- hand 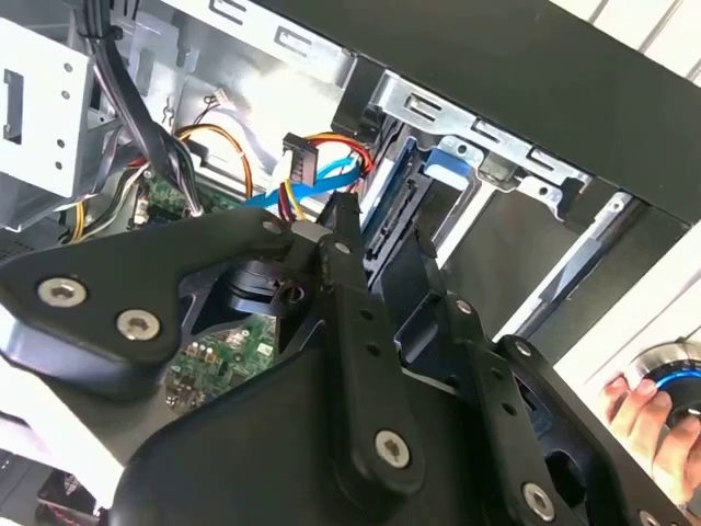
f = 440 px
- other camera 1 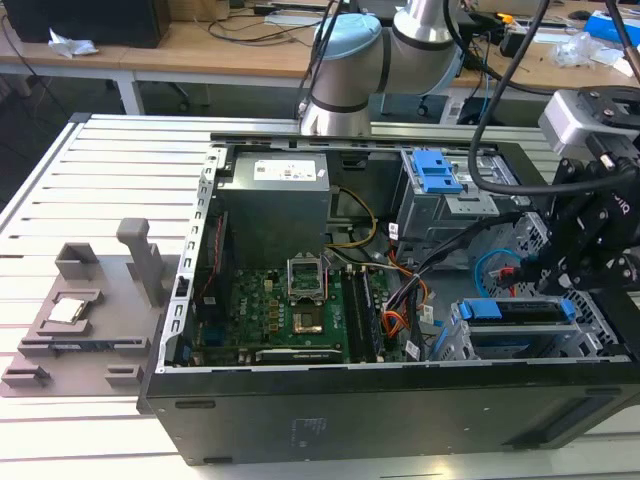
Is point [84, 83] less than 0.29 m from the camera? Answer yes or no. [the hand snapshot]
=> Yes.
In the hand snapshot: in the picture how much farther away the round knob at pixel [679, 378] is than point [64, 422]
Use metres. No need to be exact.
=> 0.31
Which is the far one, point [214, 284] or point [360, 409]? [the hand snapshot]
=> point [214, 284]
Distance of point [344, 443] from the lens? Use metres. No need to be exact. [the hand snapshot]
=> 0.06
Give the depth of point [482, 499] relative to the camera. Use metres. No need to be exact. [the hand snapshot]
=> 0.07
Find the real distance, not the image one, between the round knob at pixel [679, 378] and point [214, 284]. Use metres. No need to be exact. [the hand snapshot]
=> 0.42
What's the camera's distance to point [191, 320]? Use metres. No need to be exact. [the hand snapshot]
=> 0.09
